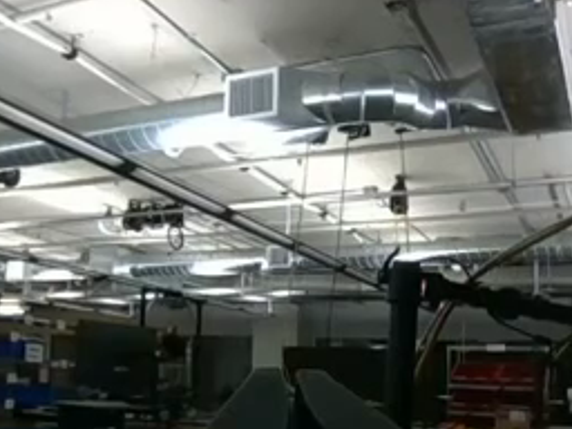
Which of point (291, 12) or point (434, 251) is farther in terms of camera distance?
point (434, 251)

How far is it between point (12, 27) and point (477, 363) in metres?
4.18

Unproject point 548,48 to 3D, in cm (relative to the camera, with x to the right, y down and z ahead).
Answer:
(115.0, -72.8, 336.4)

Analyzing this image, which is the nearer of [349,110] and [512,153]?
[349,110]

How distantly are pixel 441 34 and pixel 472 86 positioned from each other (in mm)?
329

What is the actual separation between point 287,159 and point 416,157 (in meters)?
0.94

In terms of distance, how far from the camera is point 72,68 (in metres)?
4.20

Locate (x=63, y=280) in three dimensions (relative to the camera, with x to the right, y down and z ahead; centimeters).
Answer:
(-184.5, 54.4, 584.8)

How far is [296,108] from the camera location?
391.1 centimetres

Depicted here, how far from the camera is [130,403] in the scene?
15.687 ft

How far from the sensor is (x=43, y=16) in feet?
12.18

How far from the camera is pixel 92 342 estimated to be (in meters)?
4.92

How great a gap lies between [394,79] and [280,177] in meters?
1.78

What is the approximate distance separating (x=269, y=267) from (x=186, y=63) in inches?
86.32

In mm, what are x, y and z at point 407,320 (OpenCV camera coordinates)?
(206, 183, 1253)

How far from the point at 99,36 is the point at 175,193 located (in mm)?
1582

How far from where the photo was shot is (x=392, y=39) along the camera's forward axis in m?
3.95

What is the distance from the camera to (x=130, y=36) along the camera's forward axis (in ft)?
12.89

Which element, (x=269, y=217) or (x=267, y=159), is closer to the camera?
(x=267, y=159)

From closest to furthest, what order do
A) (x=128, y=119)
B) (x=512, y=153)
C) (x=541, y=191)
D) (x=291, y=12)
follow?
(x=291, y=12)
(x=128, y=119)
(x=512, y=153)
(x=541, y=191)

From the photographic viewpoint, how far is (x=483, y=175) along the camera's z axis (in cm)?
547.7

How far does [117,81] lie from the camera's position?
4.32 metres

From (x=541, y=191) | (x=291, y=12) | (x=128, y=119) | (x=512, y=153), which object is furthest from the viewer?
(x=541, y=191)
